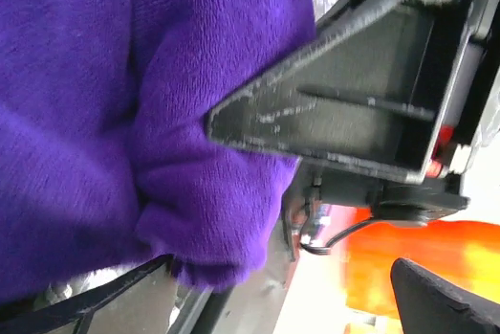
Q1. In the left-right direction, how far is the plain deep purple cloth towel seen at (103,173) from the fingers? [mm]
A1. Left by 59 mm

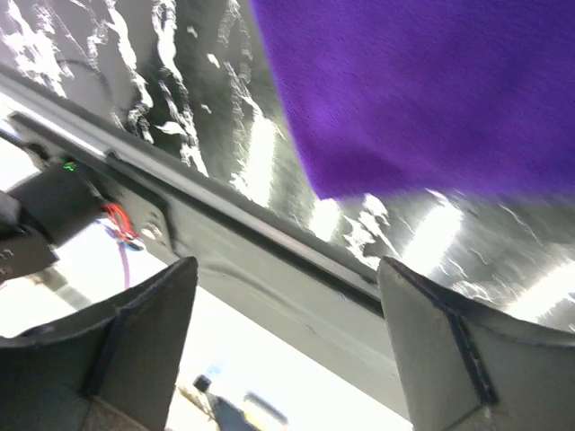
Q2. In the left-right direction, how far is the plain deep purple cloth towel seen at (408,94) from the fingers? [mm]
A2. Right by 43 mm

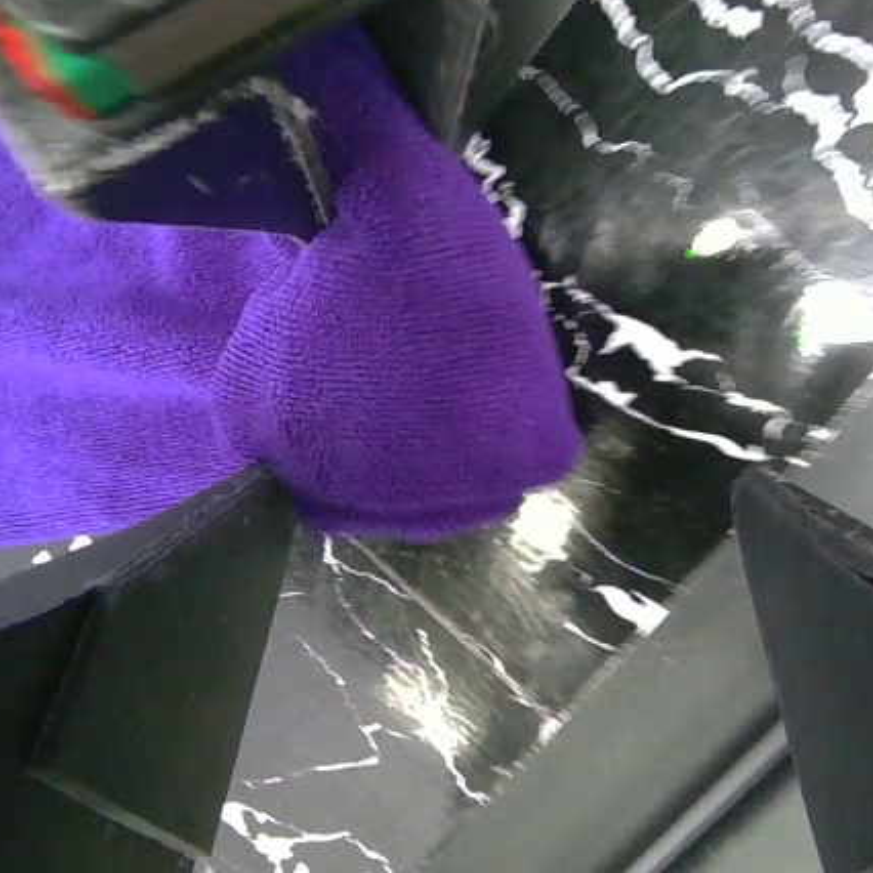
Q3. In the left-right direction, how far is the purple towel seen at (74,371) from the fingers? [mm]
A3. Left by 105 mm

